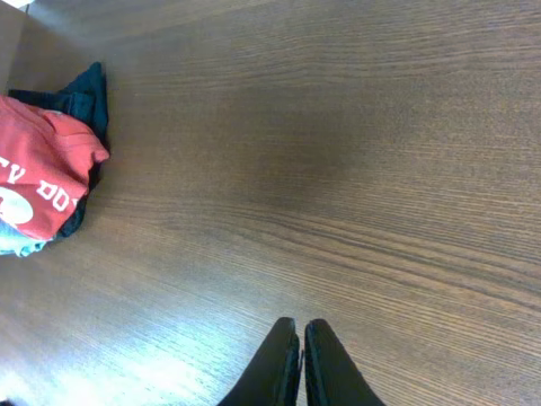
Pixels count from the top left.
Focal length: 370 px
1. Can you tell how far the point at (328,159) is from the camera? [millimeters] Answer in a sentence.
In camera coordinates, the point at (328,159) has a depth of 334 mm.
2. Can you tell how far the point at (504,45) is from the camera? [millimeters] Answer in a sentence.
In camera coordinates, the point at (504,45) has a depth of 261 mm.
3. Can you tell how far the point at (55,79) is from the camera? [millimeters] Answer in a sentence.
In camera coordinates, the point at (55,79) has a depth of 719 mm.
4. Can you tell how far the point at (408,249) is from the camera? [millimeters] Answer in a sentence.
In camera coordinates, the point at (408,249) has a depth of 276 mm.
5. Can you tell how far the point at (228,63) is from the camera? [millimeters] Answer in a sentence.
In camera coordinates, the point at (228,63) has a depth of 439 mm.
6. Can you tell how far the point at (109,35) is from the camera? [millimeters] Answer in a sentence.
In camera coordinates, the point at (109,35) has a depth of 627 mm.
